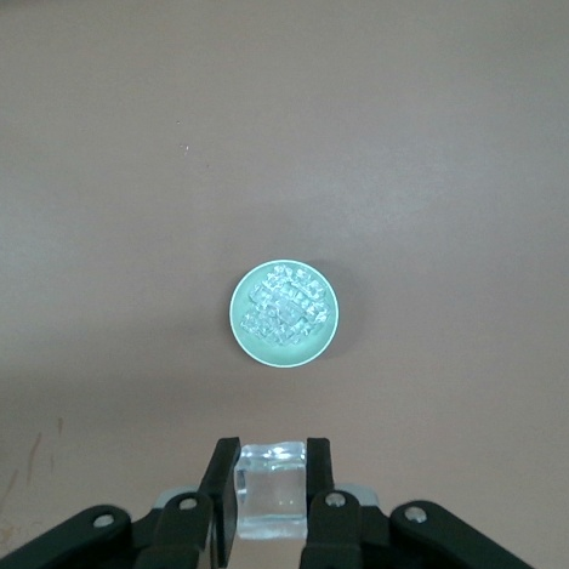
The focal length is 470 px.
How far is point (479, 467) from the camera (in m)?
0.650
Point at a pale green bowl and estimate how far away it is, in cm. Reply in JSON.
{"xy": [280, 357], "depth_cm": 59.9}
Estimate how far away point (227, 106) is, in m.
0.606
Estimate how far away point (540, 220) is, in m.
0.617
